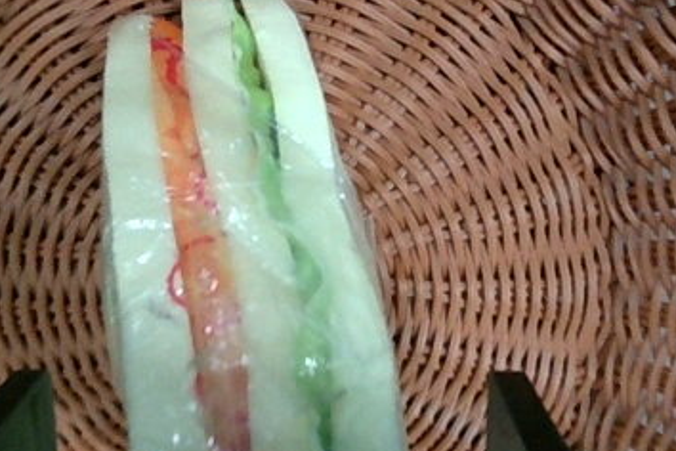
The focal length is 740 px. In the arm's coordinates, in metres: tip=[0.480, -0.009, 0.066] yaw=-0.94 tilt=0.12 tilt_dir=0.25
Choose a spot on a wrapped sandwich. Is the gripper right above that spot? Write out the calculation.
Wrapped sandwich: at (243, 337)
Where the gripper would land: (276, 390)
Gap right in the picture ≈ -0.005 m
Gap up in the picture ≈ 0.021 m
Picture right, in the arm's axes = (cos(yaw), sin(yaw)) = (cos(-0.94), sin(-0.94)) = (0.590, -0.808)
Picture up, in the arm's axes = (-sin(yaw), cos(yaw)) = (0.808, 0.590)
Move = gap right × picture right + gap up × picture up = -0.005 × (0.590, -0.808) + 0.021 × (0.808, 0.590) = (0.014, 0.016) m
New position = tip + move = (0.480, -0.009) + (0.014, 0.016) = (0.494, 0.007) m
Distance to move = √(0.014² + 0.016²) = 0.021 m
Lined up (within 0.02 m)? 0.021 ≥ 0.02, so no
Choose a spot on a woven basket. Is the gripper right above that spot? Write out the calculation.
Woven basket: at (613, 123)
Where the gripper would land: (276, 390)
Gap right in the picture ≈ 0.093 m
Gap up in the picture ≈ 0.057 m
Picture right, in the arm's axes = (cos(yaw), sin(yaw)) = (cos(-0.94), sin(-0.94)) = (0.590, -0.808)
Picture up, in the arm's axes = (-sin(yaw), cos(yaw)) = (0.808, 0.590)
Move = gap right × picture right + gap up × picture up = 0.093 × (0.590, -0.808) + 0.057 × (0.808, 0.590) = (0.101, -0.042) m
New position = tip + move = (0.480, -0.009) + (0.101, -0.042) = (0.581, -0.051) m
Distance to move = √(0.101² + (-0.042)²) = 0.109 m
Lined up (within 0.02 m)? 0.109 ≥ 0.02, so no
